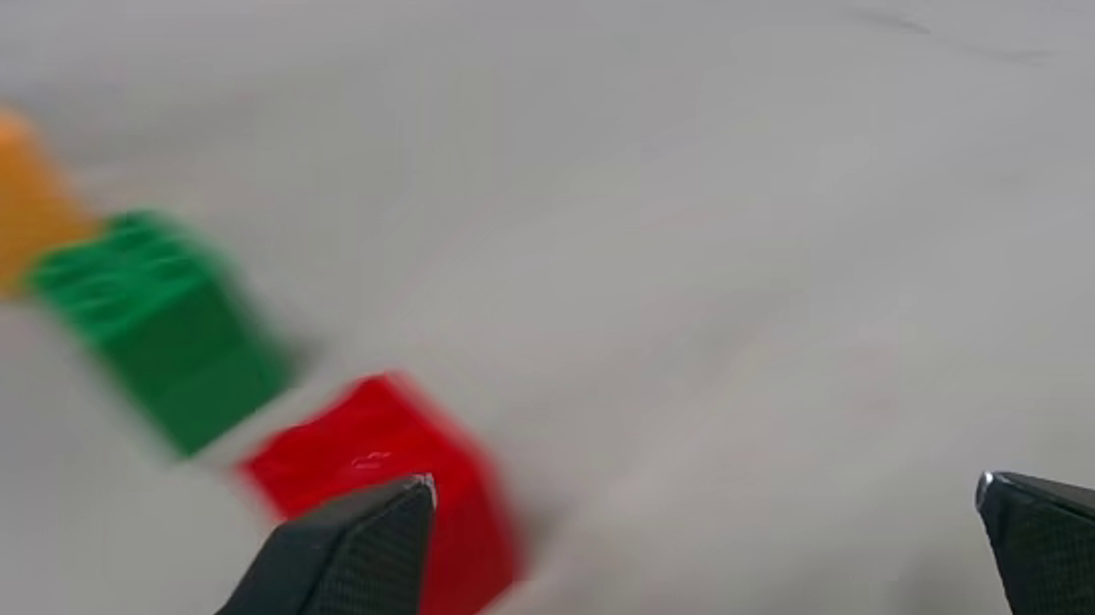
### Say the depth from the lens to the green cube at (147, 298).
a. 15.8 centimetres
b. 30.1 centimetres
a

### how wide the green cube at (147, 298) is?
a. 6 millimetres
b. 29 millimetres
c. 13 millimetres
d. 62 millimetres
b

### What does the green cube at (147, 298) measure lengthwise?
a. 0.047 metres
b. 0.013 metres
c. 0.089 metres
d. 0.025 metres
a

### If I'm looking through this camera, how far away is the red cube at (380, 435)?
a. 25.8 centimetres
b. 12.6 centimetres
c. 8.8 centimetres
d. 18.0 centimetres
b

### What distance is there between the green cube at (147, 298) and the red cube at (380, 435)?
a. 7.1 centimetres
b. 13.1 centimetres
a

